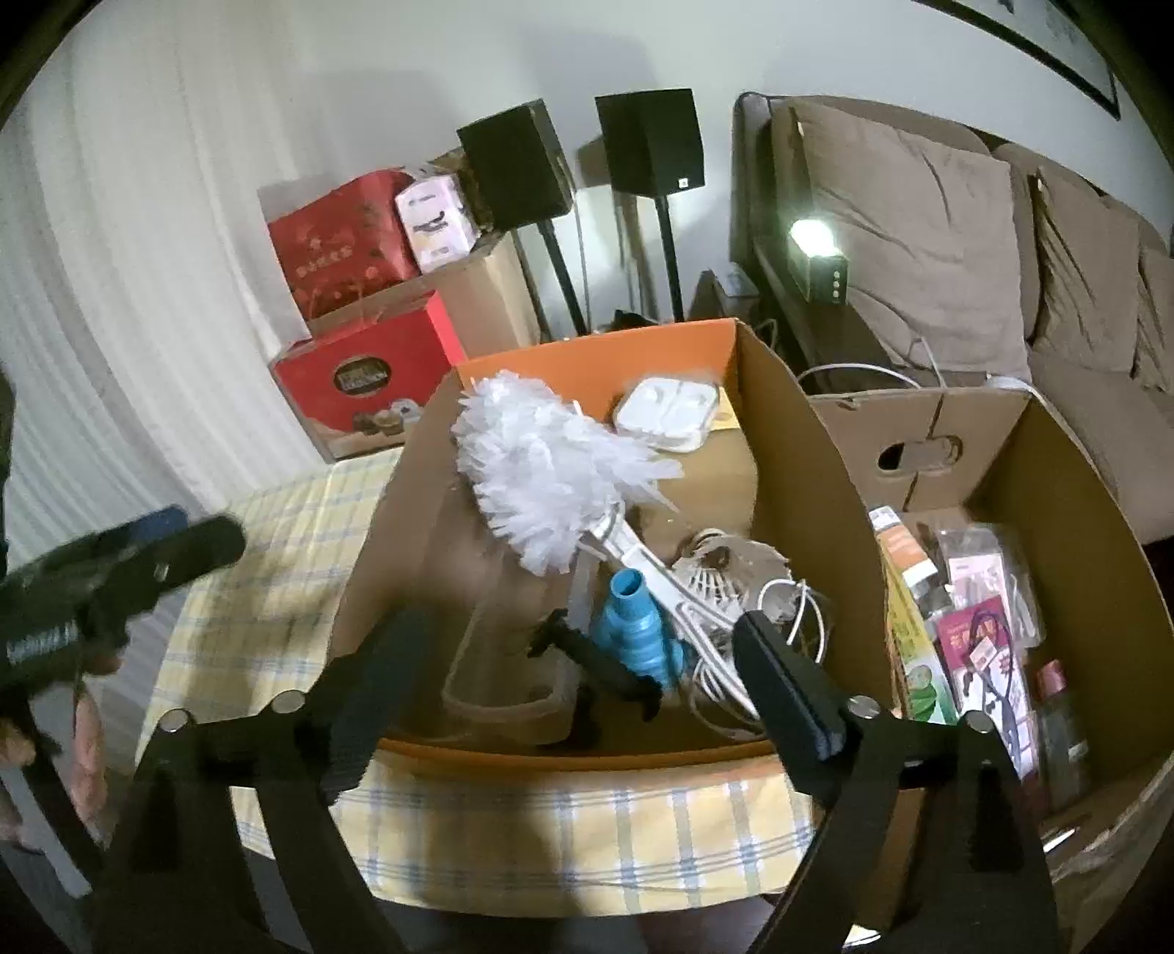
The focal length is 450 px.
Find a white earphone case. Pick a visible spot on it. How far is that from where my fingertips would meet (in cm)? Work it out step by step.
Where the fingertips would meet: at (579, 614), depth ≈ 12.9 cm
White earphone case: at (668, 412), depth ≈ 27.9 cm
Forward = object depth − fingertip depth = 27.9 − 12.9 = 15.0 cm
Right of the fingertips ≈ 5.7 cm
Down from the fingertips ≈ -8.5 cm
Total distance = √(forward² + right² + down²) = √(15.0² + 5.7² + (-8.5)²) = 18.2 cm
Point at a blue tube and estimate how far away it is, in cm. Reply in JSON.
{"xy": [632, 624], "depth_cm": 21.0}
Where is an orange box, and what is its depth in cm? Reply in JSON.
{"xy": [588, 346], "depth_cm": 33.9}
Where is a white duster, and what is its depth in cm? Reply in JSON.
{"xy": [544, 470], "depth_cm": 22.6}
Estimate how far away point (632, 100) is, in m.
0.573
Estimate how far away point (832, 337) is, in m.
0.471
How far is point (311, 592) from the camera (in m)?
0.342
